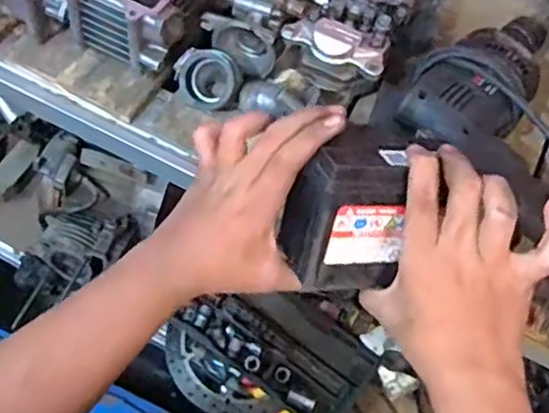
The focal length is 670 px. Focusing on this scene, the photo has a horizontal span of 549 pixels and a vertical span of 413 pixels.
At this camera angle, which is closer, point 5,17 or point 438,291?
point 438,291

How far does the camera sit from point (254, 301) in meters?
1.181

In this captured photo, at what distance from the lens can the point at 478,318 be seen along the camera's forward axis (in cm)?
42.6

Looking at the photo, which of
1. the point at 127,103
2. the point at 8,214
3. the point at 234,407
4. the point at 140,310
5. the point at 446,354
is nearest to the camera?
the point at 446,354

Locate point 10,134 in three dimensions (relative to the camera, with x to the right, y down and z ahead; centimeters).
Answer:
(-46.7, -12.7, 117.0)

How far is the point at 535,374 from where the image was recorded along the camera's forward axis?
3.520 ft

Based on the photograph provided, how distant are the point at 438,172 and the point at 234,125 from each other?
146 millimetres

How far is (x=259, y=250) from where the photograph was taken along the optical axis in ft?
1.600

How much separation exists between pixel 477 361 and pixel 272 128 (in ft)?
0.672

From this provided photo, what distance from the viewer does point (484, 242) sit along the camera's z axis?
1.386ft

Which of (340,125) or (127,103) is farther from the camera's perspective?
(127,103)

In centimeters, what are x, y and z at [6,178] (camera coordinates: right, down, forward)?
(-48.2, -5.1, 118.8)

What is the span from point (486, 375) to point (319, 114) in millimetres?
199

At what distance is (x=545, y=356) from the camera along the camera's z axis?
0.574m

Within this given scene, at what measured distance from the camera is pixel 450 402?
1.390 ft

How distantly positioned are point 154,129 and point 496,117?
30.7 centimetres

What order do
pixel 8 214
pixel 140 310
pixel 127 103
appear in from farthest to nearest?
1. pixel 8 214
2. pixel 127 103
3. pixel 140 310

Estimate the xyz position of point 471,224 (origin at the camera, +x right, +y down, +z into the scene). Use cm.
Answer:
(12.4, 1.1, 42.6)

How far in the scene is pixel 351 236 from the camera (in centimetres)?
47.1

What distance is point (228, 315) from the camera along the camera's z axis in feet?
3.570

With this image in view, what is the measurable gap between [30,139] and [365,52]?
76.5 centimetres

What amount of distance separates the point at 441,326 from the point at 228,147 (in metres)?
0.192

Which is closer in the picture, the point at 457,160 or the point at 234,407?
the point at 457,160
